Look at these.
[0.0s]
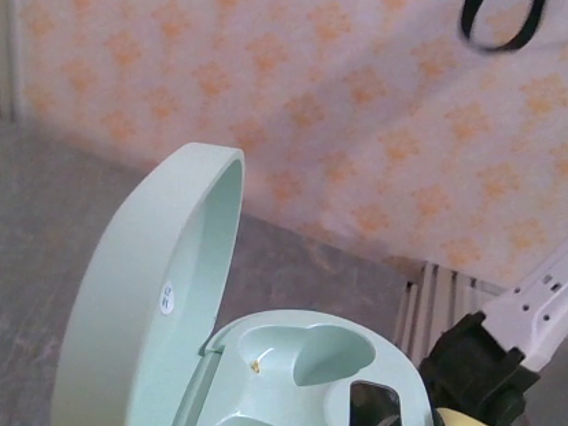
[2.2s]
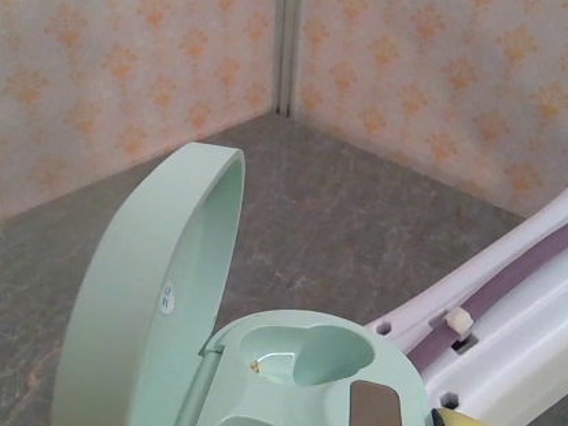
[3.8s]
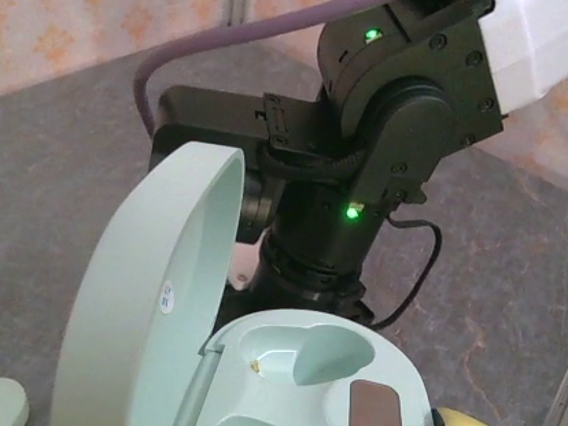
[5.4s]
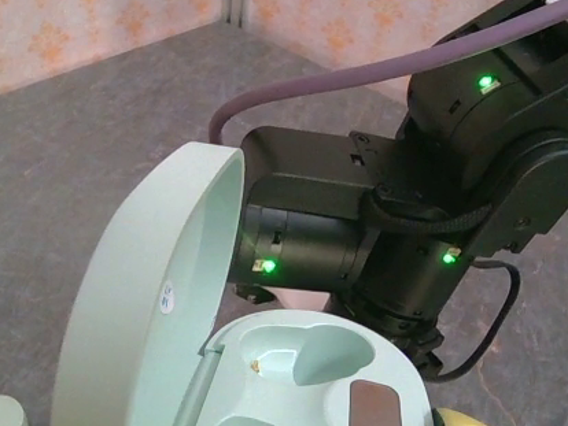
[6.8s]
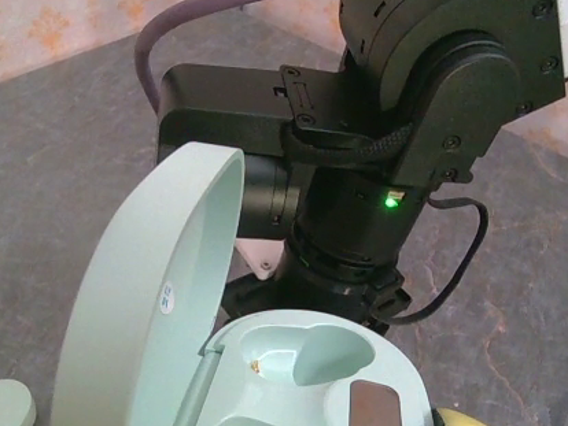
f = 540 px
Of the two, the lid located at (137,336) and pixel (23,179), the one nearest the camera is the lid located at (137,336).
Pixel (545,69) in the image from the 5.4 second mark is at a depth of twenty centimetres.
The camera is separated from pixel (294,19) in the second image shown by one hundred centimetres.
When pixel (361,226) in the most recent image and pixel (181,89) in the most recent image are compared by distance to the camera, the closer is pixel (181,89) in the most recent image.
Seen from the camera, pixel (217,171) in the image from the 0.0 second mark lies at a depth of eight centimetres.
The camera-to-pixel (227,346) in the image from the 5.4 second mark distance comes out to nine centimetres.
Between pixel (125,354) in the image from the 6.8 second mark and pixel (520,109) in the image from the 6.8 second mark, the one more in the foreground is pixel (125,354) in the image from the 6.8 second mark.
